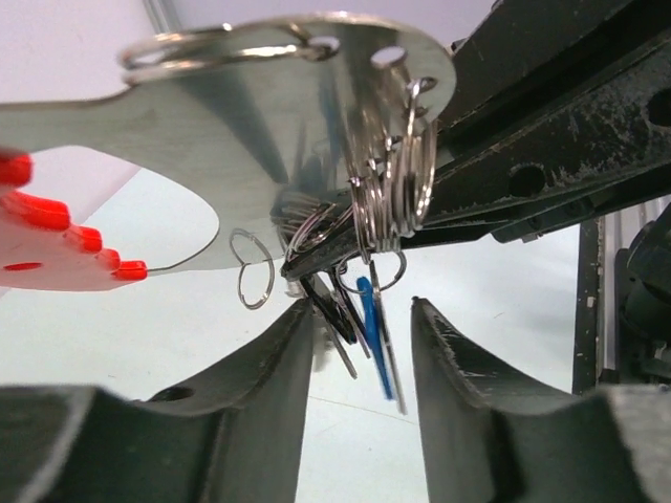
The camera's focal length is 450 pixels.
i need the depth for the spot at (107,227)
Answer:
70.0 cm
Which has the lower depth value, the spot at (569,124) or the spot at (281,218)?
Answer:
the spot at (569,124)
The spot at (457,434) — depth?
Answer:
7.2 cm
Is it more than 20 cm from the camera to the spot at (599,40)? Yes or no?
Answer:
no
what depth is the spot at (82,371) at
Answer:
52.2 cm
